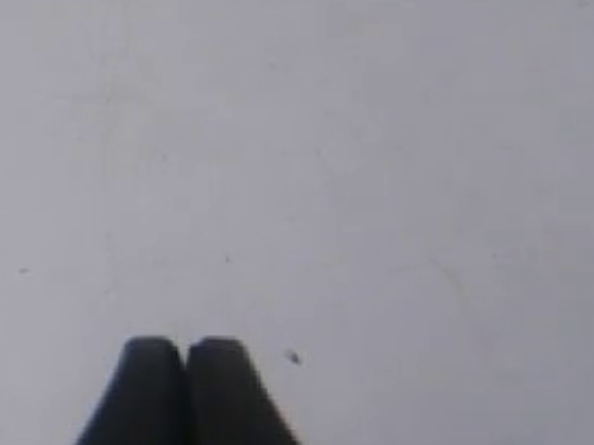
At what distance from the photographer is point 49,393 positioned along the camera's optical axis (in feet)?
0.894

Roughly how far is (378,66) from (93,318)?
118 mm

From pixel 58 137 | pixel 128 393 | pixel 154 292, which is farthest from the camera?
pixel 58 137

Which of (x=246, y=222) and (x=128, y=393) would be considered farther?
(x=246, y=222)

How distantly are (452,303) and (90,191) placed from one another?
0.110 meters

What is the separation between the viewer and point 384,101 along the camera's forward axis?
0.323 metres

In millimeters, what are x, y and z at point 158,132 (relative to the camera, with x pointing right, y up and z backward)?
(-42, 27, -327)

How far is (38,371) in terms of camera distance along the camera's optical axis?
27.7 centimetres

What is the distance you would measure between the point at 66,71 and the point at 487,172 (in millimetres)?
142

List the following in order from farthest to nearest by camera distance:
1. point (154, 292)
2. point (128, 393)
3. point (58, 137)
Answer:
1. point (58, 137)
2. point (154, 292)
3. point (128, 393)

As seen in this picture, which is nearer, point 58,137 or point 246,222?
point 246,222

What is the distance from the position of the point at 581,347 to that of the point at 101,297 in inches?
4.75

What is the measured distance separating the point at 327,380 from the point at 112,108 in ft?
0.399

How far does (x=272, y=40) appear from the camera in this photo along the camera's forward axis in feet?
1.142

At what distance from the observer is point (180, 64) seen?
1.135 feet

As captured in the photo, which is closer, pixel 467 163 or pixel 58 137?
pixel 467 163

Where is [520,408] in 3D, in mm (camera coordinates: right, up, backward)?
(50, -41, -257)

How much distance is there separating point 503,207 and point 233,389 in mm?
199

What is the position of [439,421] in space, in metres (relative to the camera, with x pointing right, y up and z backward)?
(0.032, -0.045, -0.257)

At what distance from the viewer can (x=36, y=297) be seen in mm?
292

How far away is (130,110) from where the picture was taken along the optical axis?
336 mm

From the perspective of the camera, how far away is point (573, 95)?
1.038 feet

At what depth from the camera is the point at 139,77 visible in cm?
34.5
